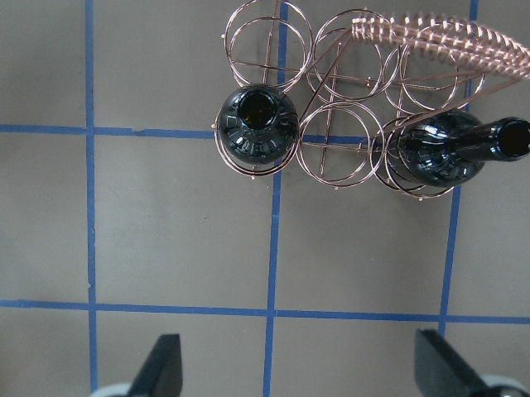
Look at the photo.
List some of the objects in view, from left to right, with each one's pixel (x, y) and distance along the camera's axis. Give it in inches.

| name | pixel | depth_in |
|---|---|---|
| dark glass bottle | [257, 124] | 9.6 |
| dark glass bottle | [448, 149] | 12.4 |

